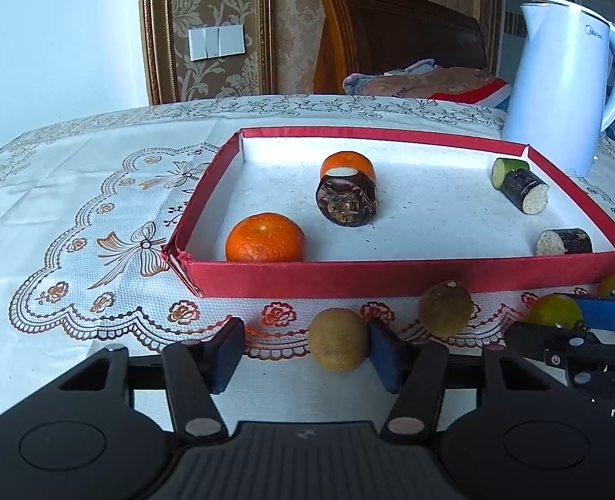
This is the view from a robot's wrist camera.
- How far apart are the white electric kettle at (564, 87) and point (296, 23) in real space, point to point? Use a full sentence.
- From the white electric kettle at (564, 87) to point (296, 23) it is 97.7 cm.
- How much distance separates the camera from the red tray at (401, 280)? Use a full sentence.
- From the lens, the red tray at (401, 280) is about 17.6 cm away.
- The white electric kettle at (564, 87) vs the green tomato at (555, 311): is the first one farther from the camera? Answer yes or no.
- Yes.
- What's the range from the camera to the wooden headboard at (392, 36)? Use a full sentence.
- The wooden headboard at (392, 36) appears at a camera distance of 122.4 cm.
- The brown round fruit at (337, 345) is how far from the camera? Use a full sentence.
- The camera sees the brown round fruit at (337, 345) at a depth of 13.4 cm.
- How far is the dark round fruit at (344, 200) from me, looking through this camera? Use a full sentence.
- Judging by eye, the dark round fruit at (344, 200) is 22.9 cm from the camera.
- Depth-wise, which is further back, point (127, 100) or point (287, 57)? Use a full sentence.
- Between point (127, 100) and point (287, 57), the one lying at greater depth is point (287, 57).
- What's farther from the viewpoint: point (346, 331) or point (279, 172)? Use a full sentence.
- When point (346, 331) and point (279, 172) are compared by camera distance, the farther is point (279, 172).
